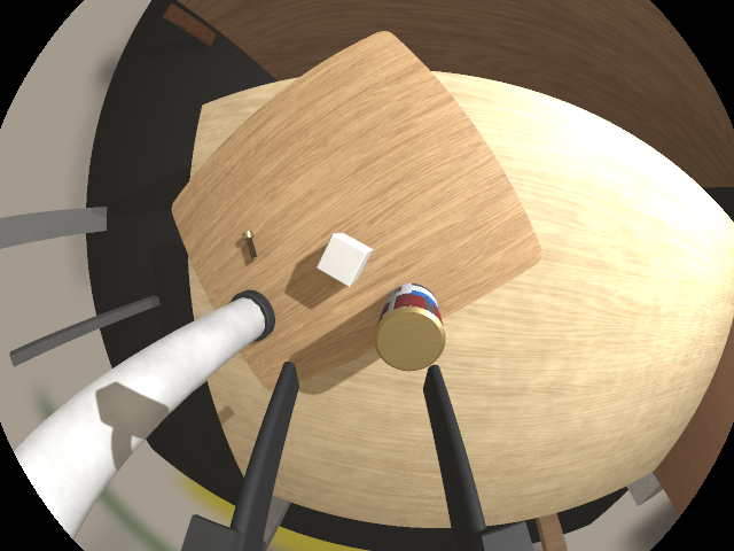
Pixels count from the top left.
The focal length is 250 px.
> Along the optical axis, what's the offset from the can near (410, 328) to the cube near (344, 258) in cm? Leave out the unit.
6.2
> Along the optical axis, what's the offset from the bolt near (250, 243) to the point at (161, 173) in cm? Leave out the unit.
101.7
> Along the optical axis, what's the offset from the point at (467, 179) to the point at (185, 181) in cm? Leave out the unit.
104.3
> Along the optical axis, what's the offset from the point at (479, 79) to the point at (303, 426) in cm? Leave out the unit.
17.9
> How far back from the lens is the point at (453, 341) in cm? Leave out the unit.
34.4
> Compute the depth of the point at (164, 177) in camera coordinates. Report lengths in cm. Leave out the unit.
137.4
